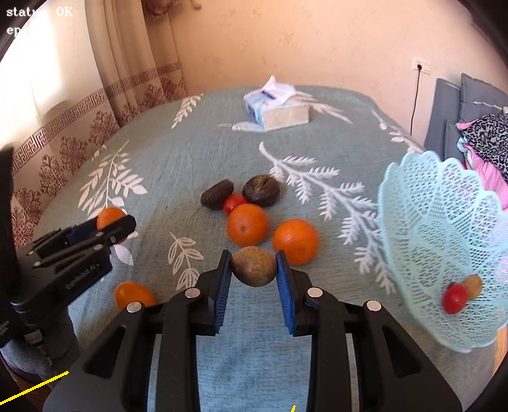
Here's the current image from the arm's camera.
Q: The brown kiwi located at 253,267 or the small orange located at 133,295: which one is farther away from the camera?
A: The small orange
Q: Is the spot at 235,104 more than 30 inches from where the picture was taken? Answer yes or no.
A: No
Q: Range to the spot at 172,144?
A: About 13.9 inches
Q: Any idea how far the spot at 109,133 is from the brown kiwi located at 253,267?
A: About 27.1 inches
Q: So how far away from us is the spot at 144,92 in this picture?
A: About 25.3 inches
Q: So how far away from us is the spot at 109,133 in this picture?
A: About 19.7 inches
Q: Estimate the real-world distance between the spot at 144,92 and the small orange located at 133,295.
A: About 33.6 inches
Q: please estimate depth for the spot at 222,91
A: About 18.8 inches
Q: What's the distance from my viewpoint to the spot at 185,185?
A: About 10.3 inches
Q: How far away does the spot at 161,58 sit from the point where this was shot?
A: About 29.9 inches
